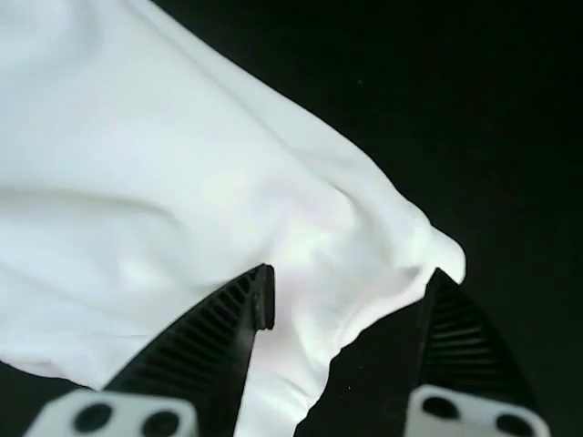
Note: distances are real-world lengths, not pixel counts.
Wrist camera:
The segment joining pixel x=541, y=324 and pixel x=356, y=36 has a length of 14.1 cm.
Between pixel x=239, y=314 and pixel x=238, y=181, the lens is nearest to pixel x=239, y=314.
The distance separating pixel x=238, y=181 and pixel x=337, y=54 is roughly 5.2 cm.
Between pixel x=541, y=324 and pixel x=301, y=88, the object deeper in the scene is pixel x=541, y=324.
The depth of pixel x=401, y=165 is 14.3 cm.
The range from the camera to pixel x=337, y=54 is 12.7 cm.
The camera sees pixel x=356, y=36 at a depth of 12.5 cm.
